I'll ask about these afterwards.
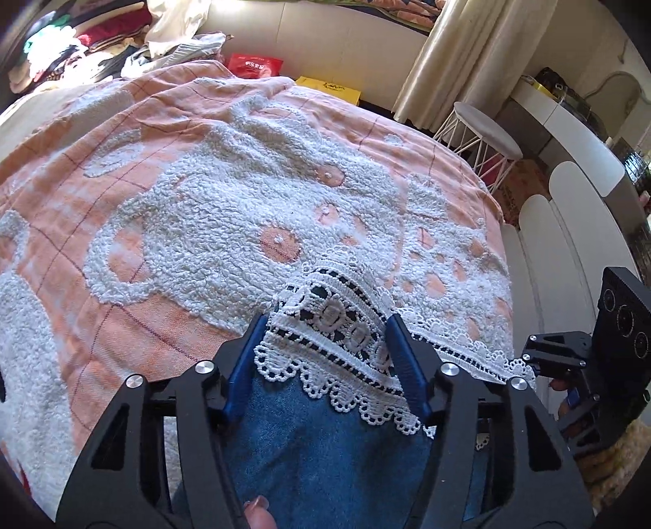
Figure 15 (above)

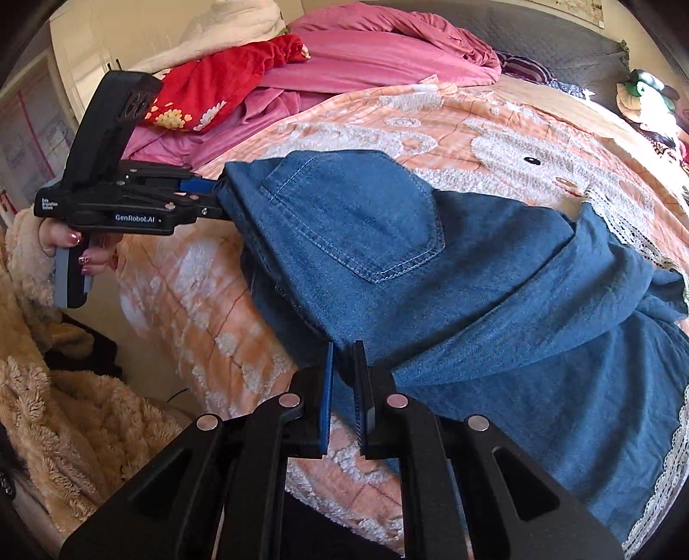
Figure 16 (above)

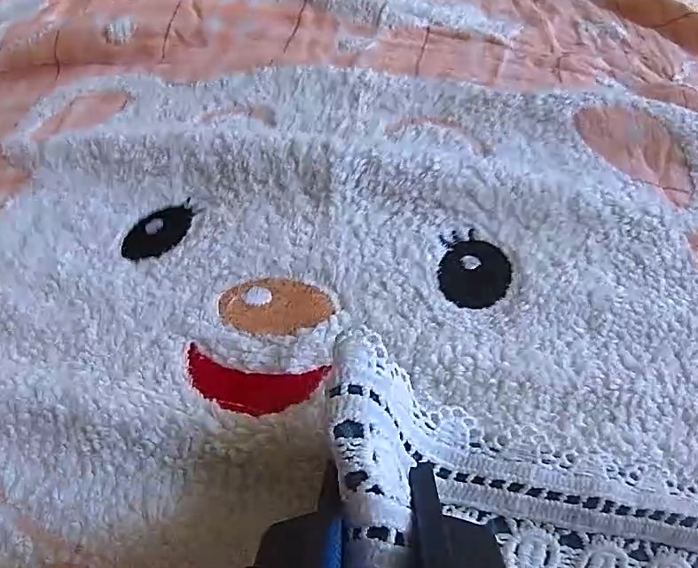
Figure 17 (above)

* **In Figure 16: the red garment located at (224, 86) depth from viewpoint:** 40.3 centimeters
